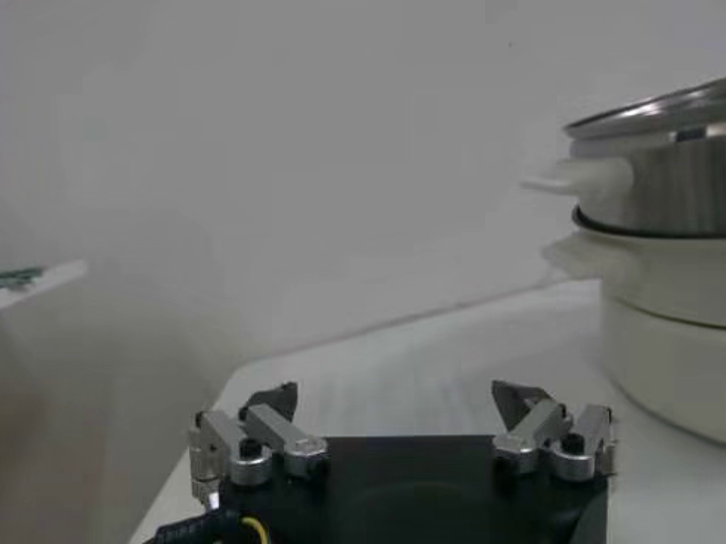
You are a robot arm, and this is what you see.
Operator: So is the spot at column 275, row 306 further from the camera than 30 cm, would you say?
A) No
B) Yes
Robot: B) Yes
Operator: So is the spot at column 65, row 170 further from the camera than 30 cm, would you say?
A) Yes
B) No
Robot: A) Yes
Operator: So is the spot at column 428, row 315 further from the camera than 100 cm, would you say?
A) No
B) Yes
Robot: A) No
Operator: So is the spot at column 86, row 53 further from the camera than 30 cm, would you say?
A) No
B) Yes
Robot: B) Yes
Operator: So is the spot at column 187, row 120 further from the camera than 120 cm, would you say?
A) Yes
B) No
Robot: B) No
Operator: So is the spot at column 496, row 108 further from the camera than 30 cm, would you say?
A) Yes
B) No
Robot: A) Yes
